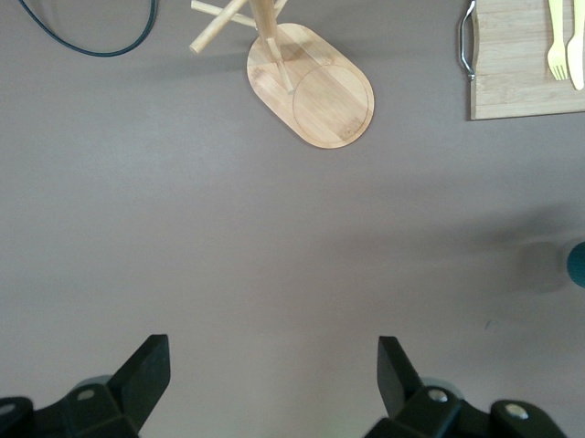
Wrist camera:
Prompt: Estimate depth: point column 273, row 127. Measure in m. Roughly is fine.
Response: 0.58 metres

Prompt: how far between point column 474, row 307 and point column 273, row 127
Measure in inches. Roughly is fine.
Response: 19 inches

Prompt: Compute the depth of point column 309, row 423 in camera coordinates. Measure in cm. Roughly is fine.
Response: 67 centimetres

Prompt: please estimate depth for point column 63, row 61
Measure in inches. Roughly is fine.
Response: 22 inches

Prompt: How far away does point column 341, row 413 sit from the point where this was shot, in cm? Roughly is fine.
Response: 66 centimetres

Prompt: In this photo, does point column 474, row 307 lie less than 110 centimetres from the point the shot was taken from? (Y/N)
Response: Y

